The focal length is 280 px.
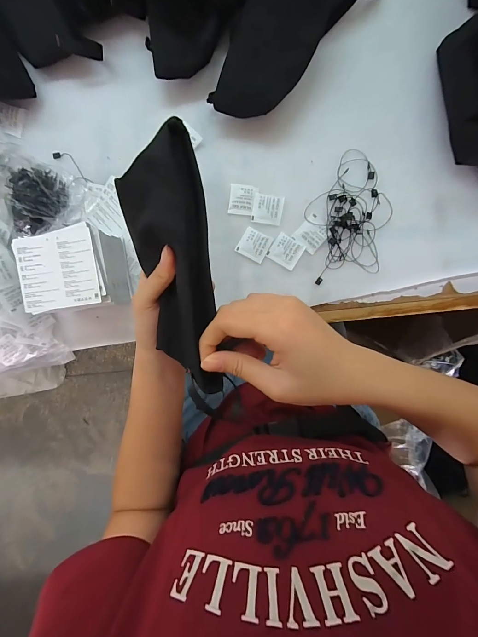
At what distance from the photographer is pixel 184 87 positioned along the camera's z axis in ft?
1.252

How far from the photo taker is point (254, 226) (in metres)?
0.394

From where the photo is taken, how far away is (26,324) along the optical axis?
1.279ft

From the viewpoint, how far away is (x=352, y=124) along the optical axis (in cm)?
36.9

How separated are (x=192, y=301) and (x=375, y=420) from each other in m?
0.342

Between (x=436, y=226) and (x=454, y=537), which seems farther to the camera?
(x=436, y=226)

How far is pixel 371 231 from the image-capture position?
387mm

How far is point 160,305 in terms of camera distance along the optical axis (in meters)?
0.246

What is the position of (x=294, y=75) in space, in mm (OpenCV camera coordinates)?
(68, -304, 341)

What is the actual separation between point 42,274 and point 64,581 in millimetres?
307

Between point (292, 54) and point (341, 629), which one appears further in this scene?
point (292, 54)

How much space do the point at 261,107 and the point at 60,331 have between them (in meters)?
0.422

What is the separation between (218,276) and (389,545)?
32.0cm

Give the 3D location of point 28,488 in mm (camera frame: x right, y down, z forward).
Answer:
(-940, 749, 1273)

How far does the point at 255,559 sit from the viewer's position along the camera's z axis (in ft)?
0.683

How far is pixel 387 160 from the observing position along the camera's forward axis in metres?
0.373

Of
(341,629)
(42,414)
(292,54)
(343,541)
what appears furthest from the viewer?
(42,414)

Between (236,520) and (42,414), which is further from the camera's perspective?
(42,414)

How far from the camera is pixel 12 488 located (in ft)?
4.219

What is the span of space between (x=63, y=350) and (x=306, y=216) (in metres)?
0.404

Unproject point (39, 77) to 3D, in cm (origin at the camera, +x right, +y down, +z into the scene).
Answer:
(-28.5, -34.7, 38.1)

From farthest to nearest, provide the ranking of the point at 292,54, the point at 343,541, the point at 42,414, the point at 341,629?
1. the point at 42,414
2. the point at 292,54
3. the point at 343,541
4. the point at 341,629

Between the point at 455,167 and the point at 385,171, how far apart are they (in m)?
0.088
